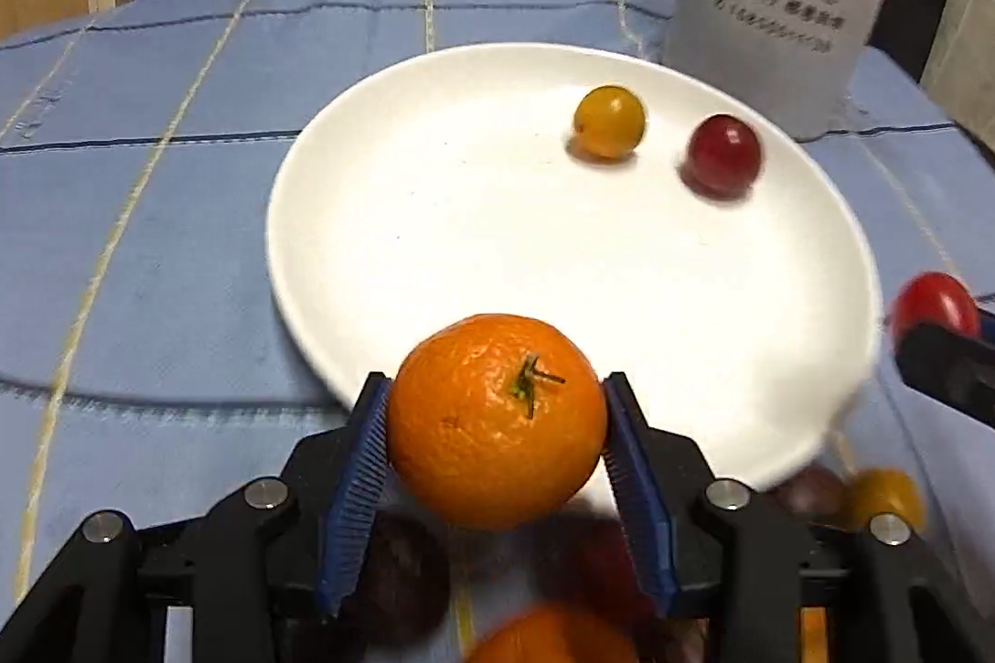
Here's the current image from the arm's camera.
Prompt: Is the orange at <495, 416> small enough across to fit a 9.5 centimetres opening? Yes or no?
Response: yes

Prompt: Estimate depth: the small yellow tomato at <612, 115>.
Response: Roughly 26.4 centimetres from the viewpoint.

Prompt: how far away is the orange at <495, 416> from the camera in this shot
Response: Maybe 9.5 centimetres.

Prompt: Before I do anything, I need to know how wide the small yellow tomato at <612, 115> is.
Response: Approximately 3.6 centimetres.

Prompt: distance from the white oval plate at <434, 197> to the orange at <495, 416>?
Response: 17.0 centimetres or so.

